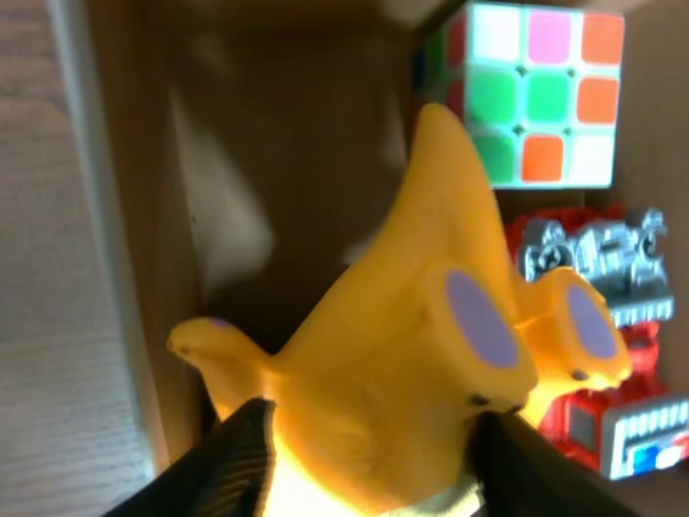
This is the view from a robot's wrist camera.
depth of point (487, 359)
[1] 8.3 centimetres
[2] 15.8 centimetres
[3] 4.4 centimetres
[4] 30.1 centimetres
1
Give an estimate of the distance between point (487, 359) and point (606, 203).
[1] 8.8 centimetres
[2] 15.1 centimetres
2
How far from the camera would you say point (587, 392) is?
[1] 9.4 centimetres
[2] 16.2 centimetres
2
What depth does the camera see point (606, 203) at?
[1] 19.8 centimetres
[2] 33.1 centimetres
1
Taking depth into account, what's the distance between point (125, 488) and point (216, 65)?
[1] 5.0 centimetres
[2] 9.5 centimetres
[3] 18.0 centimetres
3
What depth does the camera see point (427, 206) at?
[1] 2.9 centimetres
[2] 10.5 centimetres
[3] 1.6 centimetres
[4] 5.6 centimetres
2
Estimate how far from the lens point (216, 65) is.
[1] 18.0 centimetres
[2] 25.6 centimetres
1
